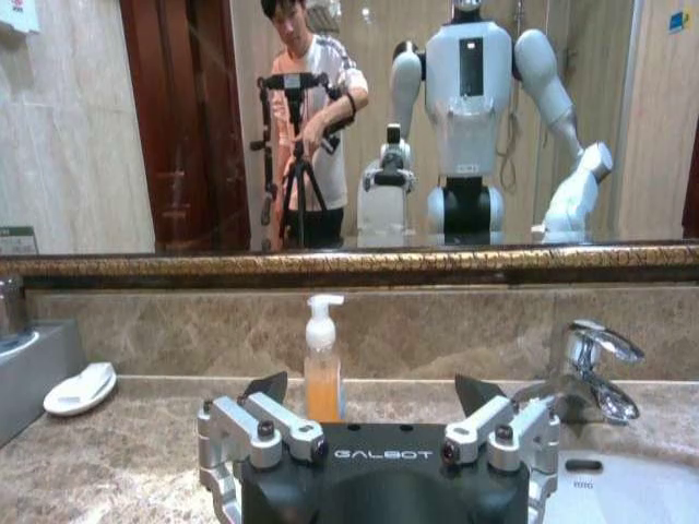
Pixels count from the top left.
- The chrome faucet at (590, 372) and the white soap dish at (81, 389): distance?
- Approx. 77.0 cm.
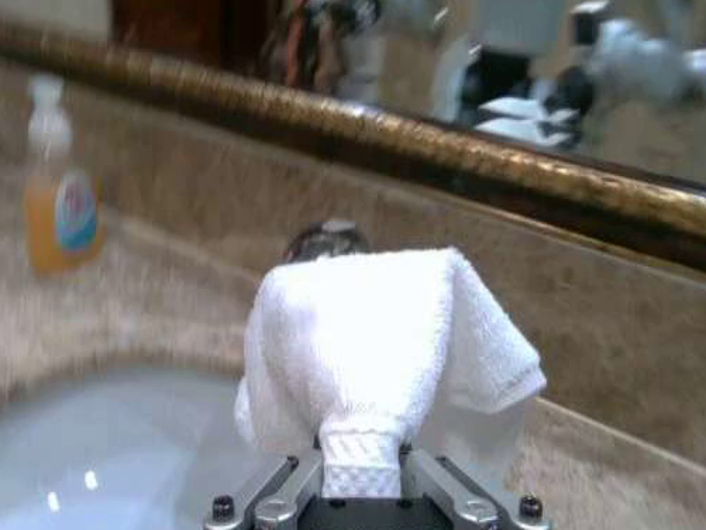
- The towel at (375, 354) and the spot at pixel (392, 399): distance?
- Approx. 1.6 cm.
